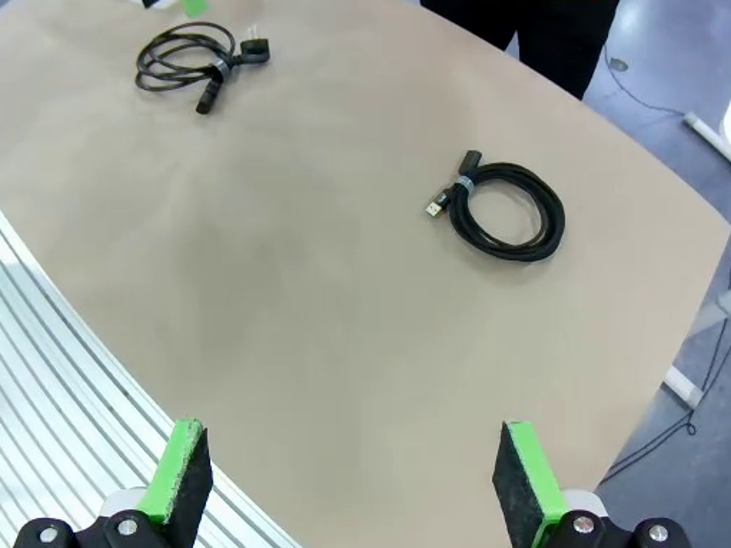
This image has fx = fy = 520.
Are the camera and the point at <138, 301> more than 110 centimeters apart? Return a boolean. false
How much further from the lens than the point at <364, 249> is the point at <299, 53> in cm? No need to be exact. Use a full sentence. Relative to the point at <364, 249>, the point at <299, 53> is further back by 10 centimeters.
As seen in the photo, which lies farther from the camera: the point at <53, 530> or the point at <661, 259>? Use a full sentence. Depth comparison of the point at <53, 530> and the point at <661, 259>: the farther is the point at <661, 259>.
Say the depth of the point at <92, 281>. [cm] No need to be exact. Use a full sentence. In this image, the depth of the point at <92, 281> is roughly 51 centimeters.
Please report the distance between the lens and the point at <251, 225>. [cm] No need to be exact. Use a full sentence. The photo places the point at <251, 225> at a depth of 54 centimeters.
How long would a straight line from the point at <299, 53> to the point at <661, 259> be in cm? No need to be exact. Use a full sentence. As the crow flies, the point at <299, 53> to the point at <661, 259> is 51 centimeters.
